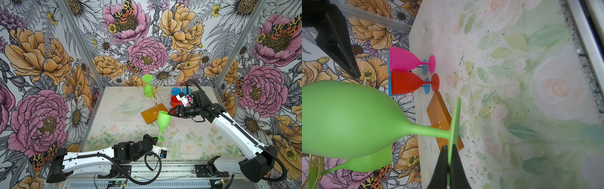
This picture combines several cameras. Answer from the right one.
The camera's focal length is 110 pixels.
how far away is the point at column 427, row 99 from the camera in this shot 536 millimeters
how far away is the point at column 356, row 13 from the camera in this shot 628 millimeters
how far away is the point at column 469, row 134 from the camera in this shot 302 millimeters
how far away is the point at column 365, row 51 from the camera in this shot 633 millimeters
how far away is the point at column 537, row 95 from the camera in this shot 176 millimeters
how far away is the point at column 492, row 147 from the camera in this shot 245 millimeters
